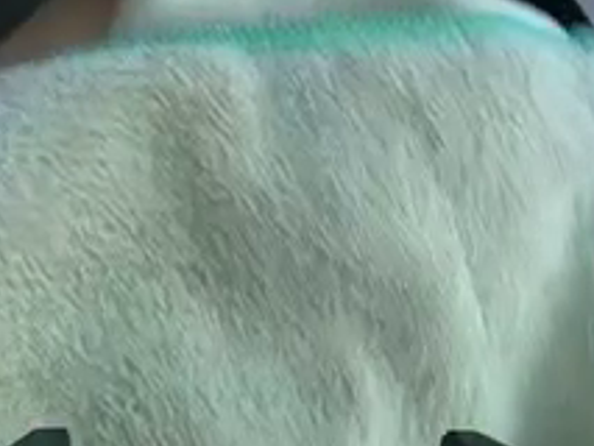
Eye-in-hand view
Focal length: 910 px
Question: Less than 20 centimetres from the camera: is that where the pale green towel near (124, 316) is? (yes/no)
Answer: yes

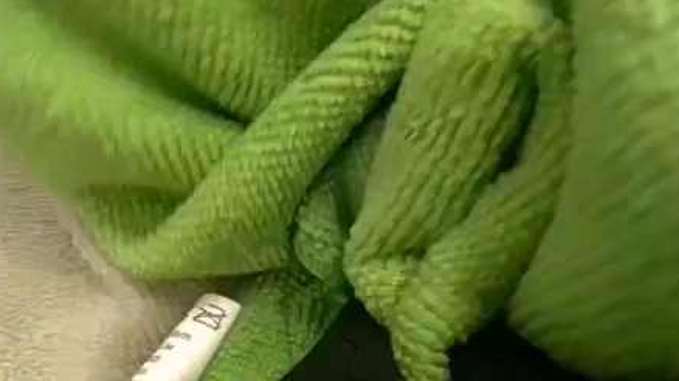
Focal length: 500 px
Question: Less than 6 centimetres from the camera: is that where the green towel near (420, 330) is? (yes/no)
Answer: no

